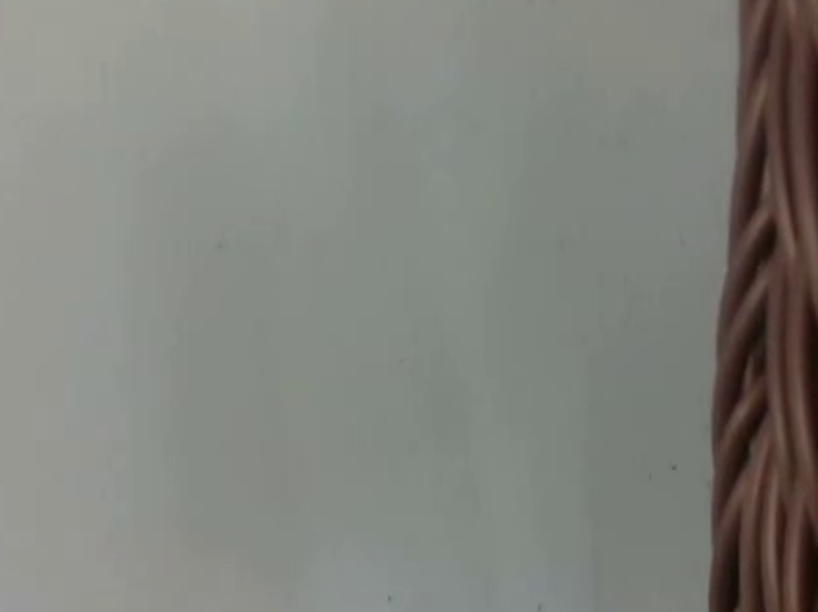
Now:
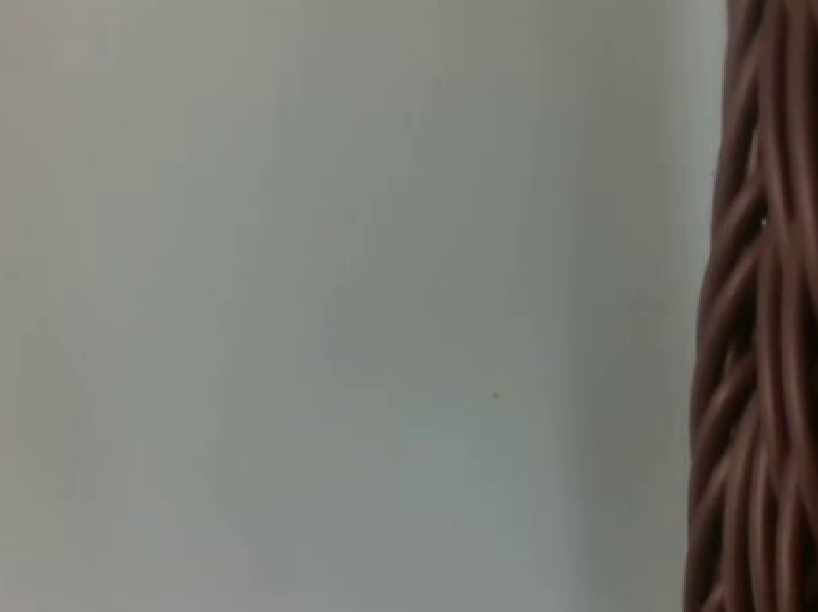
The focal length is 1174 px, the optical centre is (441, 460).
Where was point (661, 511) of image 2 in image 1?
[509, 423]
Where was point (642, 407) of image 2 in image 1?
[470, 274]
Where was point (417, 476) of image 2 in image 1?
[120, 375]
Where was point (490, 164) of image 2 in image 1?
out of view
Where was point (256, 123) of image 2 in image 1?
out of view
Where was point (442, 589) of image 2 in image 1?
[175, 548]
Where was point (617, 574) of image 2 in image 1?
[450, 516]
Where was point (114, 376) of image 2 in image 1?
out of view
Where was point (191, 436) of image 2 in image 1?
out of view
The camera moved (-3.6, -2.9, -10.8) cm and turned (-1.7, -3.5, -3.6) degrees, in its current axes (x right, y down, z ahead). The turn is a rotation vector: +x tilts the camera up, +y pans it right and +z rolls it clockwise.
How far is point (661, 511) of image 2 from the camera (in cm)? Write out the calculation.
Match in image 1: (509, 423)
Lens distortion: small
Without the rotation = (509, 423) rotated by (1.7, 3.5, 3.6) degrees = (585, 394)
Parallax in y = 394 - 511 = -117 px
Pixels from centre = 394 - 460 = -66 px
Depth = (focal length · move down - pixels from centre · move ahead) / parallax = (1174 · (-2.9) - (-66) · (-10.8)) / (-117) = (-3404.6 - 712.8) / (-117) = -4117.4 / (-117) = 35.2 cm
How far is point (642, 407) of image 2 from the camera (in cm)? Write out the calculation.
Match in image 1: (470, 274)
Lens distortion: small
Without the rotation = (470, 274) rotated by (1.7, 3.5, 3.6) degrees = (555, 242)
Parallax in y = 242 - 407 = -165 px
Pixels from centre = 242 - 460 = -218 px
Depth = (focal length · move down - pixels from centre · move ahead) / parallax = (1174 · (-2.9) - (-218) · (-10.8)) / (-165) = (-3404.6 - 2354.4) / (-165) = -5759 / (-165) = 34.9 cm
